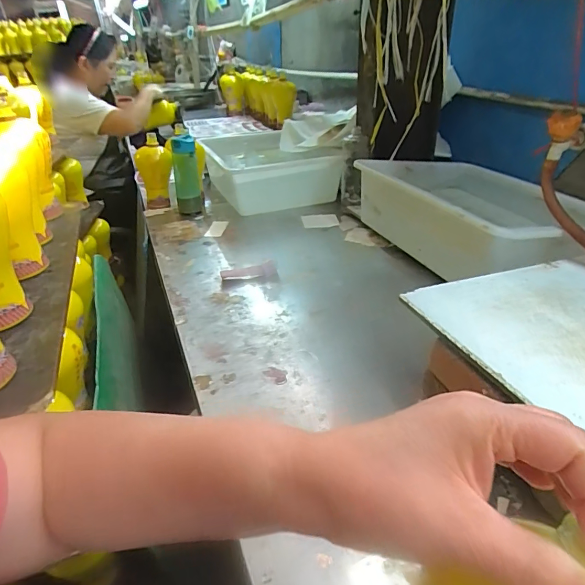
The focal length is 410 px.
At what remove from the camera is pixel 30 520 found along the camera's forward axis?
9.89 inches

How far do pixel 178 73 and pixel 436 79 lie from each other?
1764 mm

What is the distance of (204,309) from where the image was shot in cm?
78.5

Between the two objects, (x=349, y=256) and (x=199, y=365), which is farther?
(x=349, y=256)

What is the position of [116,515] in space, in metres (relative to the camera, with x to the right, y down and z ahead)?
(-0.106, 0.134, 0.248)

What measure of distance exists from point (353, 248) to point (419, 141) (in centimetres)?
35.7

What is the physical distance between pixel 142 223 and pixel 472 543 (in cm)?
113.2

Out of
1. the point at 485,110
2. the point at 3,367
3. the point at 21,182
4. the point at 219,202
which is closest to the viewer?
the point at 3,367

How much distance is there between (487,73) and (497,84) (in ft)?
0.141

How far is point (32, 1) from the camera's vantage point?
5.408 ft

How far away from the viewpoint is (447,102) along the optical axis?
4.033 ft

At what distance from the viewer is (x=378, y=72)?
1.007 meters

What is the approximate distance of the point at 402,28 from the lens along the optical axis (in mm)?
886

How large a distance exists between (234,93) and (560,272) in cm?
137.0

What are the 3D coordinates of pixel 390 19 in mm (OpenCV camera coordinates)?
(210, -584, 879)

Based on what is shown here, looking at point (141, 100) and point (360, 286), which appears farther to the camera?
point (141, 100)

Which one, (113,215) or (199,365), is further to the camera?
(113,215)

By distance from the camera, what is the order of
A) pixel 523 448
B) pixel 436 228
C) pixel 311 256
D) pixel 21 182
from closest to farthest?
1. pixel 523 448
2. pixel 21 182
3. pixel 436 228
4. pixel 311 256

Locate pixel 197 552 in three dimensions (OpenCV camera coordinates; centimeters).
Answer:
(-13.9, 38.2, 60.4)

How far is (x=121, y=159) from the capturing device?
59.36 inches

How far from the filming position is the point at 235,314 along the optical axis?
765 millimetres

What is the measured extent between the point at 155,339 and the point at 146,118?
87.3 cm

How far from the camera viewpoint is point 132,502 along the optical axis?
0.801ft
